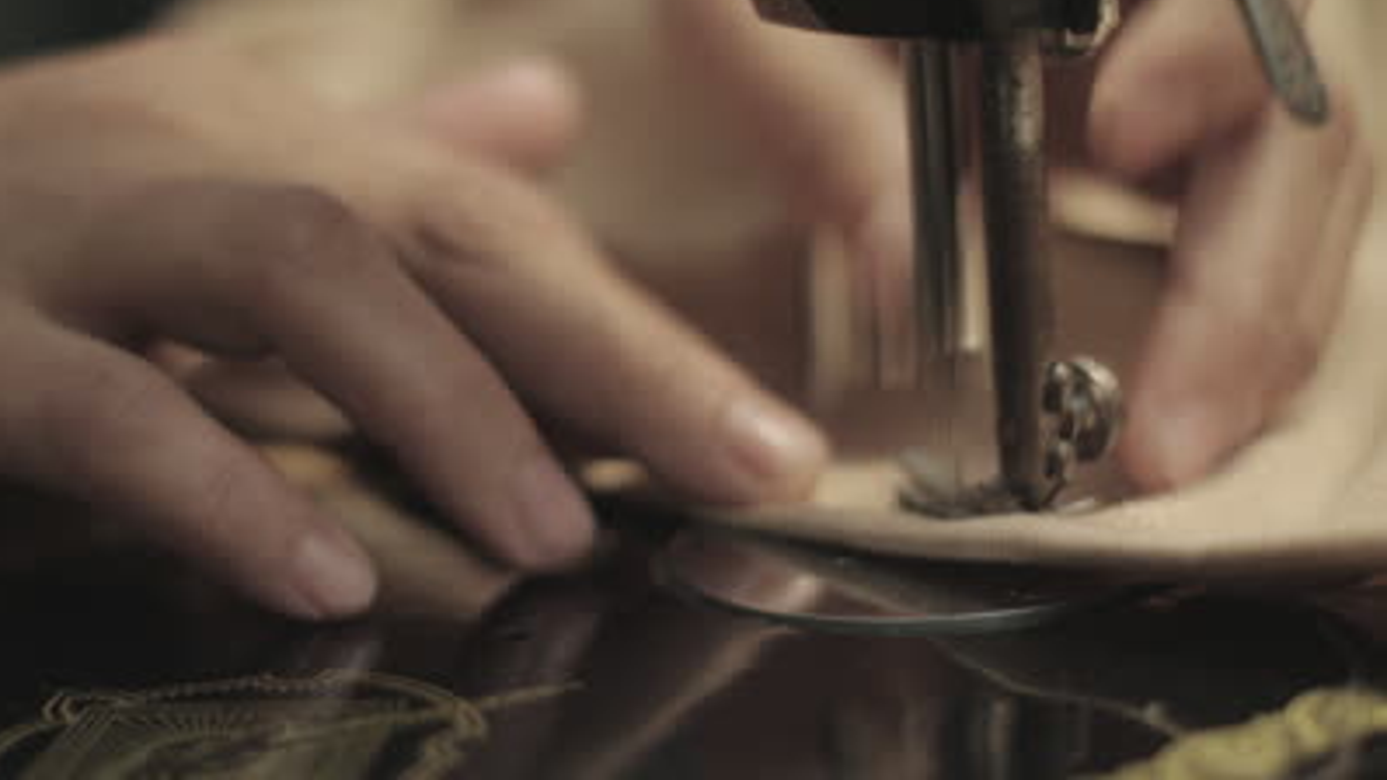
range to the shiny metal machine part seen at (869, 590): 35.9 cm.
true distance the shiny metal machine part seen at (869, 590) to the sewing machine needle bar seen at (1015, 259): 4.1 cm.
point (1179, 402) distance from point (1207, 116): 3.8 cm.
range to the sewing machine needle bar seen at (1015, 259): 35.5 cm.
